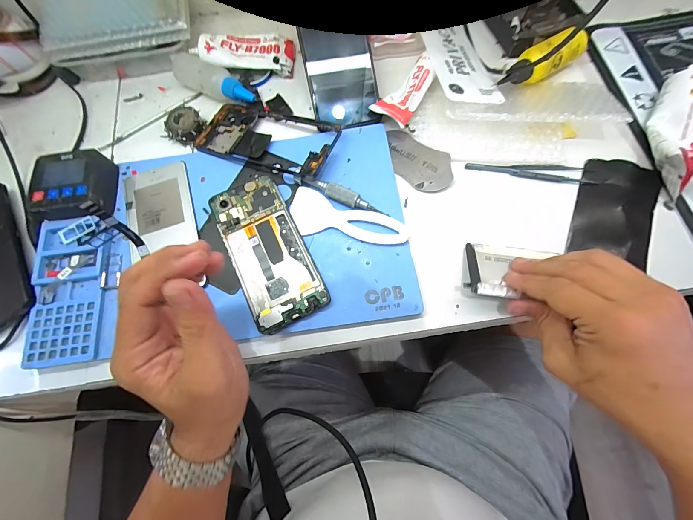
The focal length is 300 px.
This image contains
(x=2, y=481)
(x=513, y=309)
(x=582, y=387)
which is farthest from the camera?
(x=2, y=481)

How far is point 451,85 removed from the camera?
0.335 meters

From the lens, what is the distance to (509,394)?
1.397ft

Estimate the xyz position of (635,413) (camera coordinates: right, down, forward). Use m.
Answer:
(0.186, 0.099, 0.195)

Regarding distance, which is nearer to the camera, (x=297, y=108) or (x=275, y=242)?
(x=275, y=242)

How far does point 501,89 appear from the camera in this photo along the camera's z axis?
13.87 inches

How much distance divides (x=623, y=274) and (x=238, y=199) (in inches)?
13.21

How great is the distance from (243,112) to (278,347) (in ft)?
0.935

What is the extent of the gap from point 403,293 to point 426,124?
0.675 feet

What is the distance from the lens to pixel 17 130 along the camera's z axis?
38.4 centimetres

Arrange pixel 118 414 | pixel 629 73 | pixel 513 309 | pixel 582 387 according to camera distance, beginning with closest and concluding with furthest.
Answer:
pixel 582 387
pixel 513 309
pixel 629 73
pixel 118 414

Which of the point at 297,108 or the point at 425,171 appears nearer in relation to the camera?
the point at 425,171

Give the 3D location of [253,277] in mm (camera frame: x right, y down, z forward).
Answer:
(-91, 17, 297)

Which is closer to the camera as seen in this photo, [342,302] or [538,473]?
[342,302]

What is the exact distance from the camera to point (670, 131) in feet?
1.038

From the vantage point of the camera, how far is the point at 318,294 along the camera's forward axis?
0.284 meters

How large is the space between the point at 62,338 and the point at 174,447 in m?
0.165

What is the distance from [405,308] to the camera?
0.939 feet

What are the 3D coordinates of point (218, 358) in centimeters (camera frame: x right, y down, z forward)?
(-7.8, 6.0, 18.5)

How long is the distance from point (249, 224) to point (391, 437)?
31.2 cm

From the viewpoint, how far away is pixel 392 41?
15.30 inches

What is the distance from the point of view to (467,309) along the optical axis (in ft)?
0.953

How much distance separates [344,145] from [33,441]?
1.529 ft
